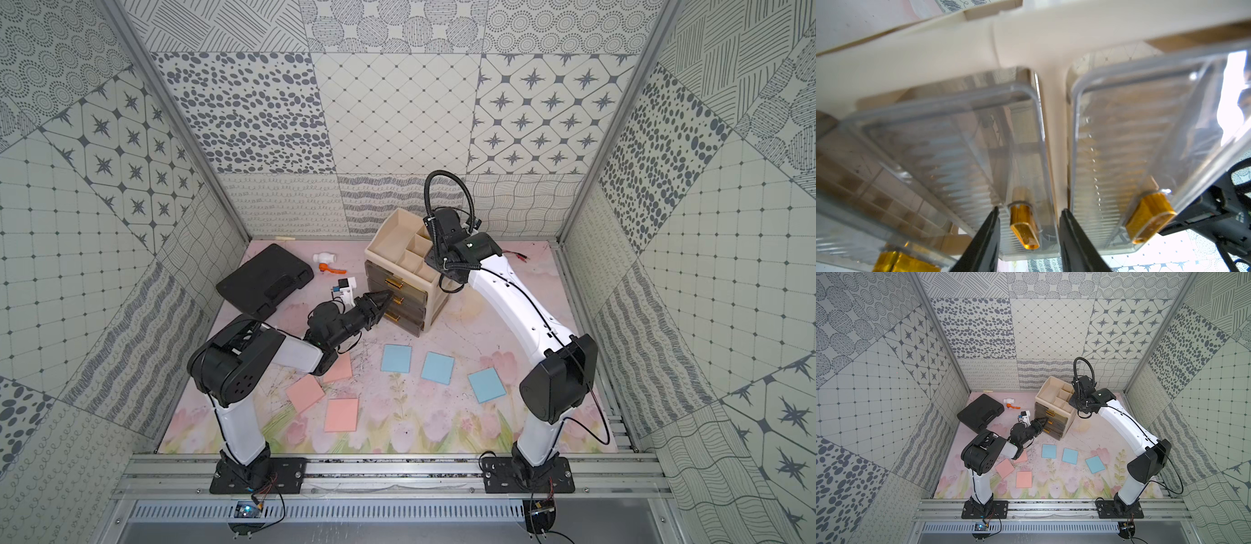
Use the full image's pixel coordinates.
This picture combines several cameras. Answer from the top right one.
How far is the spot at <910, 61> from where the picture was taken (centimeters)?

roughly 4.9 cm

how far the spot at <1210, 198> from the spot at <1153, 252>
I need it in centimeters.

roughly 52.4 cm

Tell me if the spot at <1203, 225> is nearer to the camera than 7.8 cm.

no

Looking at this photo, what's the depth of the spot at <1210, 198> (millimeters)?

roughly 156 mm

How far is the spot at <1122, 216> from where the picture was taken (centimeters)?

roughly 10.9 cm

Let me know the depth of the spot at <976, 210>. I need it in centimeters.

roughly 10.1 cm

